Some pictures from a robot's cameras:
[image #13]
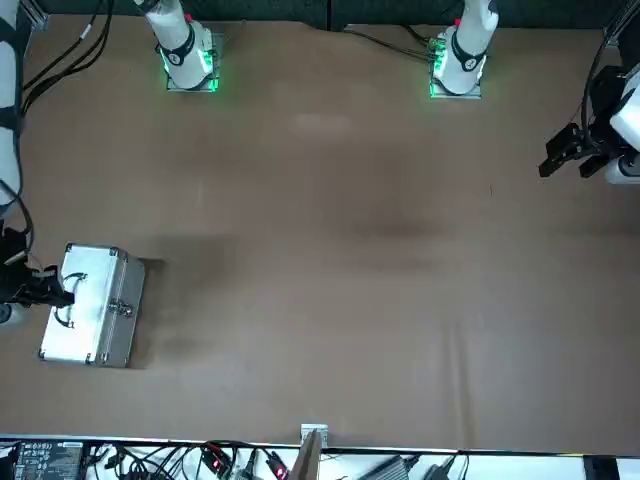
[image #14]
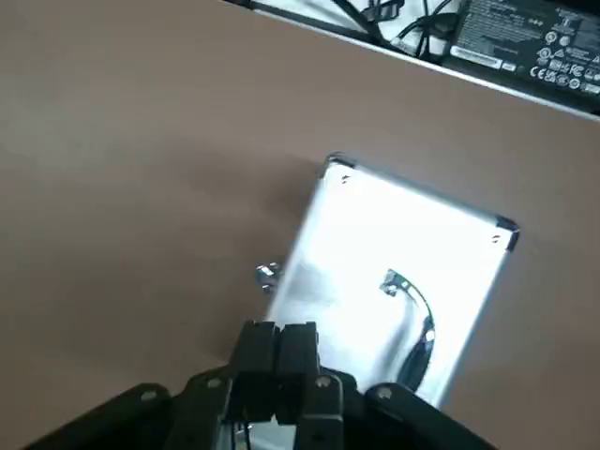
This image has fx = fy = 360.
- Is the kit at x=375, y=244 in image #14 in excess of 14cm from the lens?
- yes
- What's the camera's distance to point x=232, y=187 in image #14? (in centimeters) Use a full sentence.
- Looking through the camera, point x=232, y=187 in image #14 is about 43.9cm away.
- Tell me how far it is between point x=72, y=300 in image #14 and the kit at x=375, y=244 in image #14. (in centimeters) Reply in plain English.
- Straight-line distance, point x=72, y=300 in image #14 to the kit at x=375, y=244 in image #14: 40.2cm.
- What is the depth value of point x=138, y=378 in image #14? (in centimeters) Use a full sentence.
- Measured from the camera, point x=138, y=378 in image #14 is 46.3cm away.
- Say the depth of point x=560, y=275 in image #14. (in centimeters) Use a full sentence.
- From the look of it, point x=560, y=275 in image #14 is 41.4cm from the camera.
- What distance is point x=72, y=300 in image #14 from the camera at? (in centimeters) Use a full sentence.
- From the lens, point x=72, y=300 in image #14 is about 46.3cm away.
